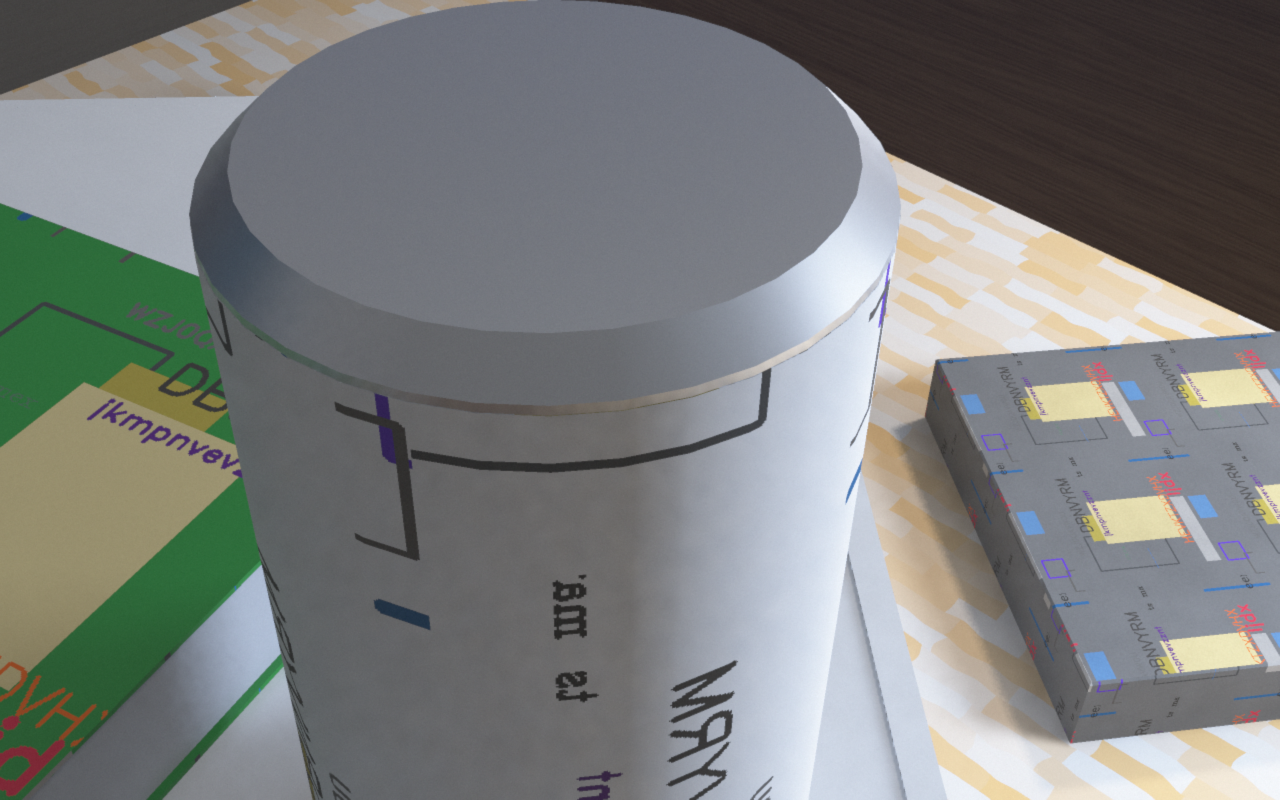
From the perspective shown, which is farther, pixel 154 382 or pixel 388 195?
pixel 154 382

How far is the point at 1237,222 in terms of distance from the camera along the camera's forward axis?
2.30 metres

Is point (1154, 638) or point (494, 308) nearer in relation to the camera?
point (494, 308)

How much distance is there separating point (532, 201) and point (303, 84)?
0.101 feet

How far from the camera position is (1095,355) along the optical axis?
2.003 feet

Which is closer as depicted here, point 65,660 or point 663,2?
point 65,660

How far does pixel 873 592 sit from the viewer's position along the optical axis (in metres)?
0.26

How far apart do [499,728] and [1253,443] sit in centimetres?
49.8

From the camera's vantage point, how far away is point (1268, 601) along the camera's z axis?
1.671ft

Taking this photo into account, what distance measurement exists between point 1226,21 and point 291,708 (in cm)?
294.2

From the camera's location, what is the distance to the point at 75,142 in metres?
0.37

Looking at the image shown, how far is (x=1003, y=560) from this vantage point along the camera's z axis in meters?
0.55

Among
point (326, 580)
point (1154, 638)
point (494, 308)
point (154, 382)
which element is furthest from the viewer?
point (1154, 638)

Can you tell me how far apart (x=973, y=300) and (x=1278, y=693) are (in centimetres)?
24.9

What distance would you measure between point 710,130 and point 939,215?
24.74 inches

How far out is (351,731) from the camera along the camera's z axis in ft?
0.50

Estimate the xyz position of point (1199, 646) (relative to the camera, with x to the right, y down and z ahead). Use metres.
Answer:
(0.187, 0.082, 0.494)

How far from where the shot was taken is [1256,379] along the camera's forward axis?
1.971ft

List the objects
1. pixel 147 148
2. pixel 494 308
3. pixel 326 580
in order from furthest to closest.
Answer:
1. pixel 147 148
2. pixel 326 580
3. pixel 494 308

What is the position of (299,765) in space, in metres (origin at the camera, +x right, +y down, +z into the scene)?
(-0.053, 0.057, 0.229)

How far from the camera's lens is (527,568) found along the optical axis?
0.13m

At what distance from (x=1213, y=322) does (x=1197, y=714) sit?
243 mm

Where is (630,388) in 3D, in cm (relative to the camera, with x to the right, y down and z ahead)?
(-0.1, -0.1, 11.5)
